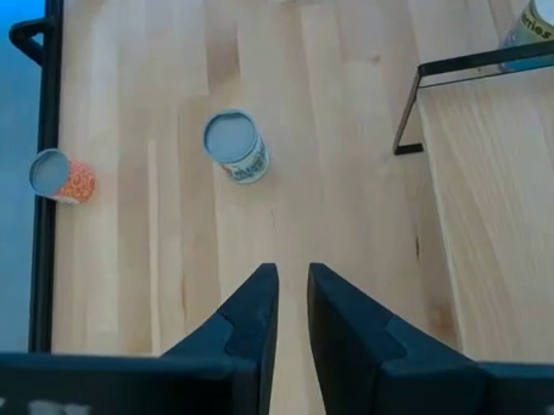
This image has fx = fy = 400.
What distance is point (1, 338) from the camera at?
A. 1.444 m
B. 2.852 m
A. 1.444 m
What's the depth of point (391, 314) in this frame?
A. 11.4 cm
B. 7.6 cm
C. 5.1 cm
B. 7.6 cm
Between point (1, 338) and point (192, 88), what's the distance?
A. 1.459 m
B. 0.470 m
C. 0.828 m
A. 1.459 m
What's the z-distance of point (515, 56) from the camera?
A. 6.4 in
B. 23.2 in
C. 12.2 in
C. 12.2 in
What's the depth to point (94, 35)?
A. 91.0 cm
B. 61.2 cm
B. 61.2 cm
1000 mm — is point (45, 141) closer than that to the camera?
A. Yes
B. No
A. Yes
